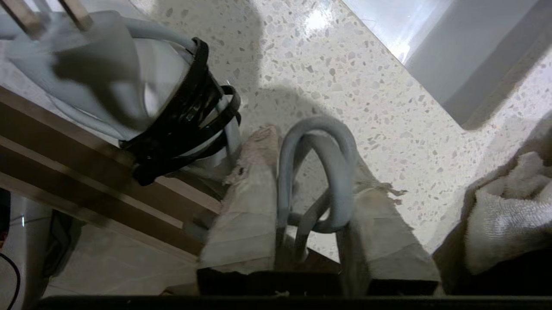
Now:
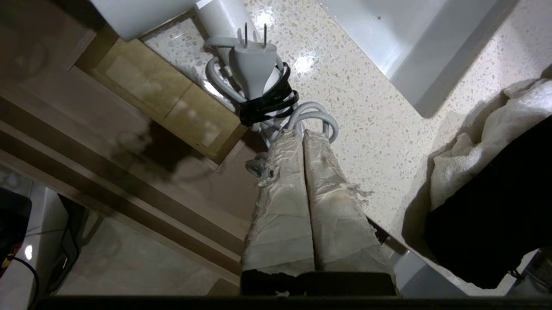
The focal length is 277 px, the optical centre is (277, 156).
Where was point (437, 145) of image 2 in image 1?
[484, 171]
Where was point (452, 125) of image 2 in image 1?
[512, 137]
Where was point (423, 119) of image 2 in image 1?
[465, 132]
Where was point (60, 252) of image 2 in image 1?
[51, 239]
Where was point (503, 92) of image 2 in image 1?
out of view
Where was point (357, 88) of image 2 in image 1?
[350, 89]
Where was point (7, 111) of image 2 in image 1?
out of view
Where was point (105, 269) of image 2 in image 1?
[107, 249]
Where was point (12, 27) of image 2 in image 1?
out of view
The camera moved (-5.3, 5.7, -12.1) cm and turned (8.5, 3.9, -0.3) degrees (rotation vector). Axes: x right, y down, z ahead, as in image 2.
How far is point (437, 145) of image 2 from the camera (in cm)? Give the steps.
Same point in image 1: (484, 171)
Lens distortion: small
With the camera's turn undone = (484, 171) rotated by (-8.5, -3.9, 0.3) degrees = (459, 212)
Parallax in y = 212 − 145 = 67 px
Pixels from centre = 212 − 156 = 56 px
Depth = (focal length × move down − pixels from centre × move ahead) / parallax = (277 × 5.7 − 56 × (-12.1)) / 67 = (1578.9 − (-677.6)) / 67 = 2256.5 / 67 = 33.7 cm
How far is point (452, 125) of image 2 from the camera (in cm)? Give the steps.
Same point in image 1: (512, 137)
Lens distortion: small
With the camera's turn undone = (512, 137) rotated by (-8.5, -3.9, 0.3) degrees = (482, 179)
Parallax in y = 179 − 125 = 54 px
Pixels from centre = 179 − 156 = 23 px
Depth = (focal length × move down − pixels from centre × move ahead) / parallax = (277 × 5.7 − 23 × (-12.1)) / 54 = (1578.9 − (-278.3)) / 54 = 1857.2 / 54 = 34.4 cm
